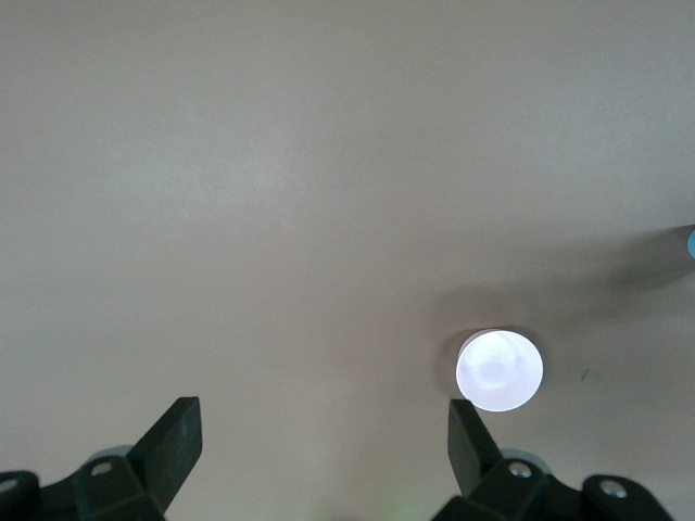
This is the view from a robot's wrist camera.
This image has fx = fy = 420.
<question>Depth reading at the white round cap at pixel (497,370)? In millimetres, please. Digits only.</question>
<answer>615</answer>
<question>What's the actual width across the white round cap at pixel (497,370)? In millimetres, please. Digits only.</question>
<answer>119</answer>
